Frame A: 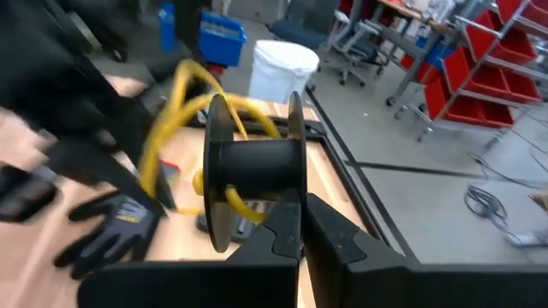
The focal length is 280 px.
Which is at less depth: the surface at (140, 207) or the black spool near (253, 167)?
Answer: the black spool near (253, 167)
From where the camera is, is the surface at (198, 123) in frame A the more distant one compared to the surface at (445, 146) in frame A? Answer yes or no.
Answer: no
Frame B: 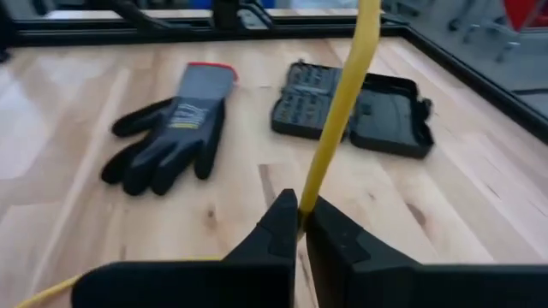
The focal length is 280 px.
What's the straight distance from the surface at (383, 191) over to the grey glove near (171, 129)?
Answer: 0.23 m
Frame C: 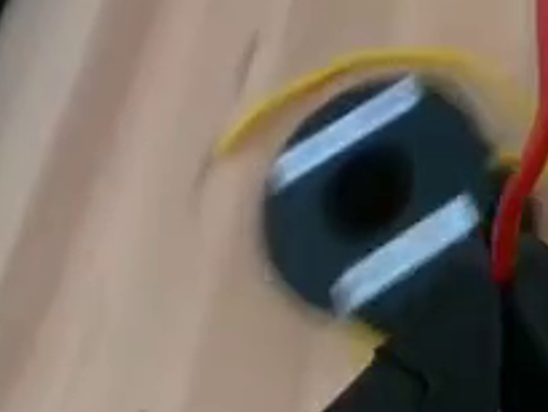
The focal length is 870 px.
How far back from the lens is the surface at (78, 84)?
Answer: 0.35 m
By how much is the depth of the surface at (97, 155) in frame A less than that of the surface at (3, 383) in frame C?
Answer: 0.12 m
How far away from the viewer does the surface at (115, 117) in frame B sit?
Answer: 0.34 m
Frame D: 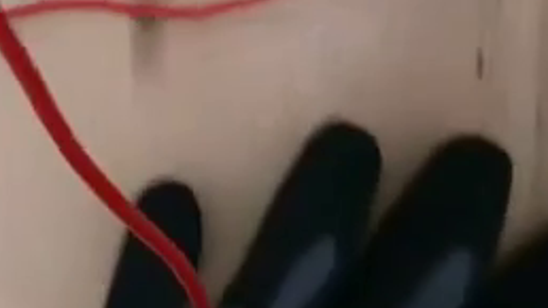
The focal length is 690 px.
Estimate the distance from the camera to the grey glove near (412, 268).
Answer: 0.14 m
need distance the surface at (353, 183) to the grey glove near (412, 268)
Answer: 0.02 m
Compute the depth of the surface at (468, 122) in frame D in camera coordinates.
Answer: 0.16 m
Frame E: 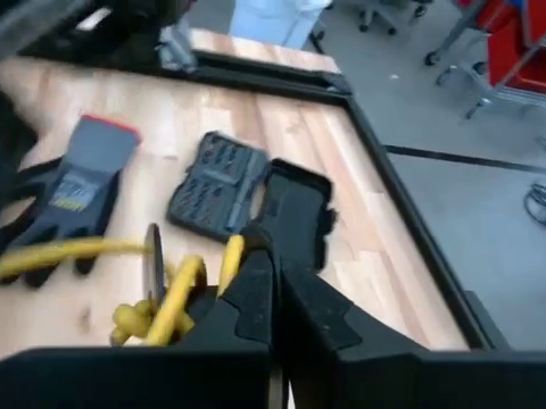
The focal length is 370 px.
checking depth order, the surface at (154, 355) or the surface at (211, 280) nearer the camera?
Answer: the surface at (154, 355)
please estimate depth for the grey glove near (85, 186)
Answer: 0.37 m
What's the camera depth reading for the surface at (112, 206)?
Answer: 0.37 m
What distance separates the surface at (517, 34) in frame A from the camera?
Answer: 2.46 m
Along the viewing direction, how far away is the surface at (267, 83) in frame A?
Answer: 1.79 m
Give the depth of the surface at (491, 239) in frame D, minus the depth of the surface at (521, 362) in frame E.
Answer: 0.10 m
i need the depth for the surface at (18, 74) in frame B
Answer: 0.39 m
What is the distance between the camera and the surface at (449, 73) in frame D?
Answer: 0.16 m
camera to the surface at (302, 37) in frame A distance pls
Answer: 2.56 m
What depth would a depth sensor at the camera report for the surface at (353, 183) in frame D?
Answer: 0.15 m
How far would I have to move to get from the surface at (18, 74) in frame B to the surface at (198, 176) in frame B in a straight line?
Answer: 0.35 m
